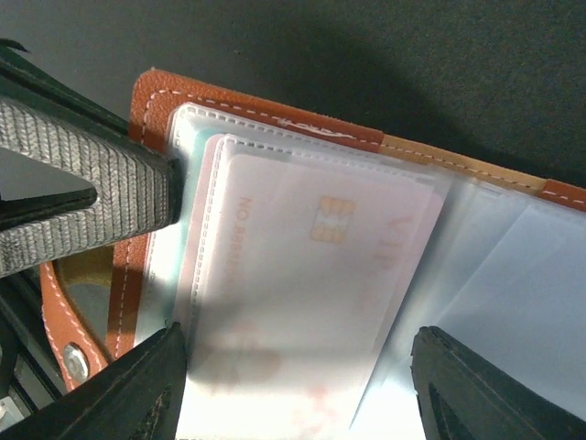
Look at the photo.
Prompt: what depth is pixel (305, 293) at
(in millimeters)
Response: It's roughly 89 mm from the lens.

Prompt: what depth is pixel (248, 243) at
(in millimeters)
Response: It's roughly 83 mm from the lens.

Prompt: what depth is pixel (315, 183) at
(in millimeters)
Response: It's roughly 80 mm from the lens.

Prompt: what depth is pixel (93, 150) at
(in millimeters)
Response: It's roughly 71 mm from the lens.

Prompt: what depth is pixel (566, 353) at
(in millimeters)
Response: It's roughly 83 mm from the lens.

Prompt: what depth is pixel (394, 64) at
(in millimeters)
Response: It's roughly 102 mm from the lens.

